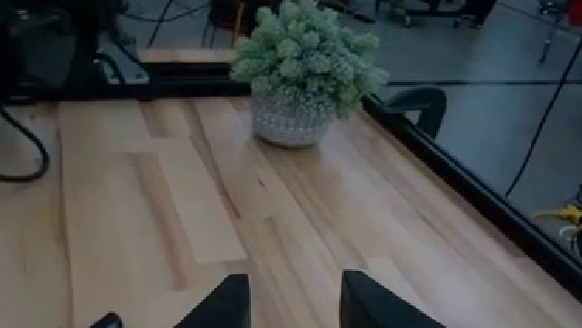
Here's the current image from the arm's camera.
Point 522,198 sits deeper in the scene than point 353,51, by 175cm.
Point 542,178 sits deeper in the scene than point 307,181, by 197cm.
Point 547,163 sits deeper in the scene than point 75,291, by 231cm.
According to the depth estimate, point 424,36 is 434cm from the camera.
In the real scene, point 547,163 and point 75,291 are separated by 270cm, point to point.
